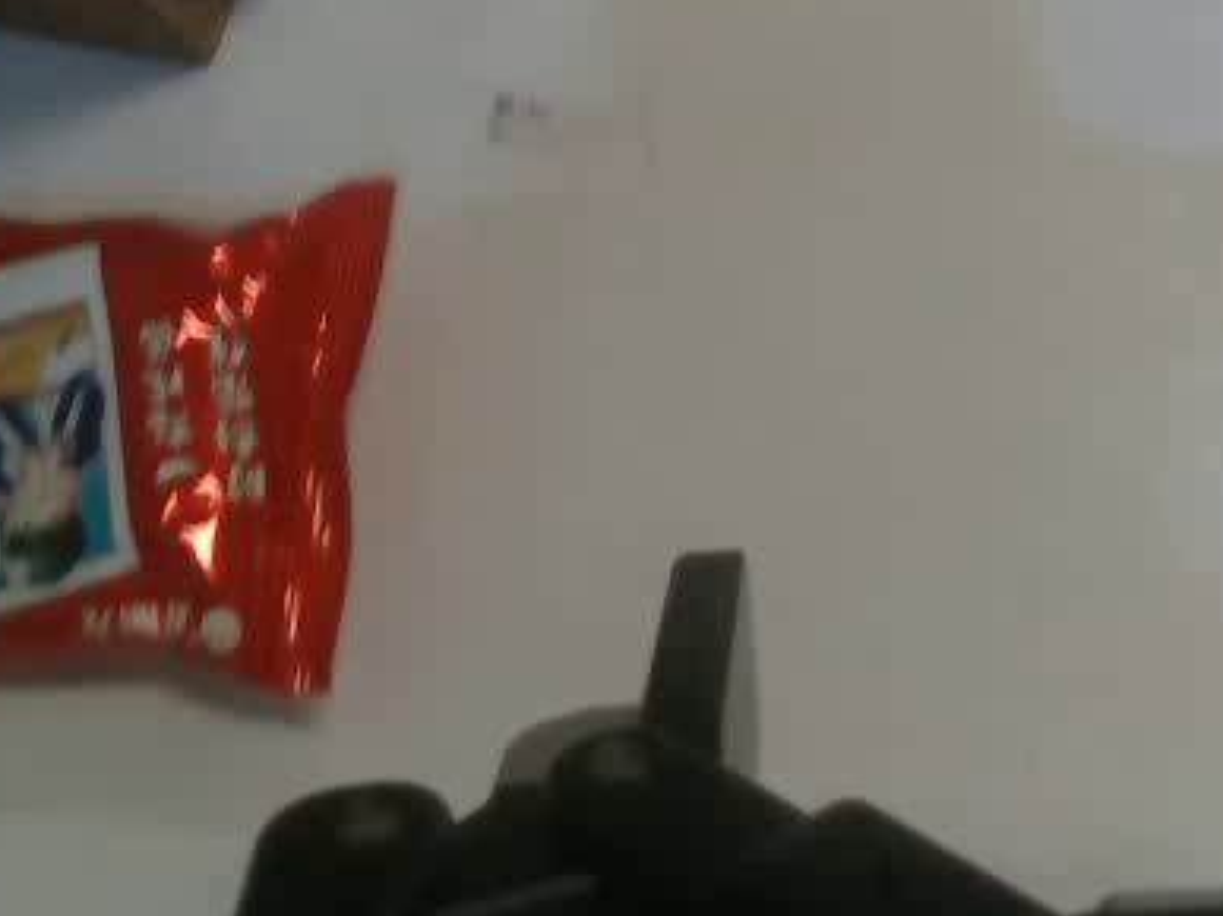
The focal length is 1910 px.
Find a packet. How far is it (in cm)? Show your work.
Location: (74, 427)
Edges: (98, 221), (100, 657)
Apparent size = sqrt((100 - 98)^2 + (657 - 221)^2) = 436 px
Actual size: about 7.4 cm
Depth = focal length * actual size / apparent size = 1910 * 7.4 / 436 = 32.4 cm
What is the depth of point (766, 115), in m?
0.347
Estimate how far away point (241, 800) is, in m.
0.316
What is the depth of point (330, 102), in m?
0.352
